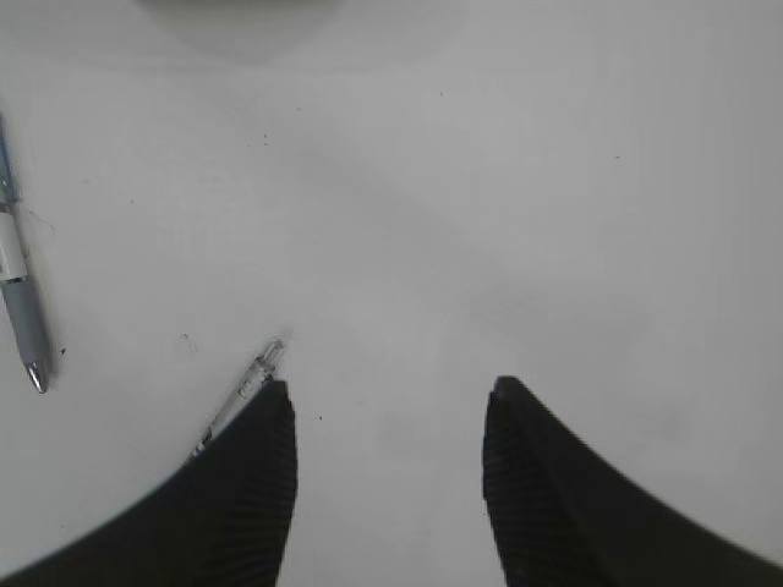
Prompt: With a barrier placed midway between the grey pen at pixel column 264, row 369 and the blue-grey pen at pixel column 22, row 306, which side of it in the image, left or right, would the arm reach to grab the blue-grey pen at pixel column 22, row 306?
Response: Left.

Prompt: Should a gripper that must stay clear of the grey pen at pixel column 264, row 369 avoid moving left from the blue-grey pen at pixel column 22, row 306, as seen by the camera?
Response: No.

